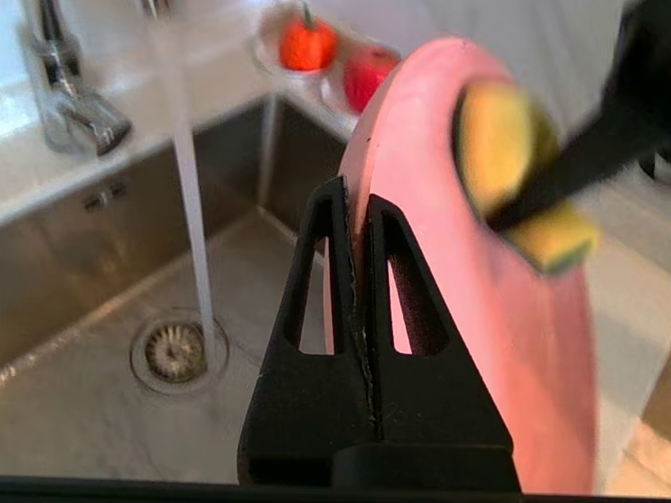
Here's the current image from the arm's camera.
1. In the image, which direction should the drain strainer be nudged to increase its distance from the apple, right or left?
left
2. Would nudging the apple leftward in the camera's view give it more room from the drain strainer?
no
3. Should a centred tool travel towards or away from the left side of the frame to grab the chrome tap?
towards
4. If x runs from the photo's left edge rightward, is the sponge's x minus the chrome tap's x negative?
no
5. Considering only the drain strainer and the chrome tap, is the drain strainer in the foreground or the background?
the background
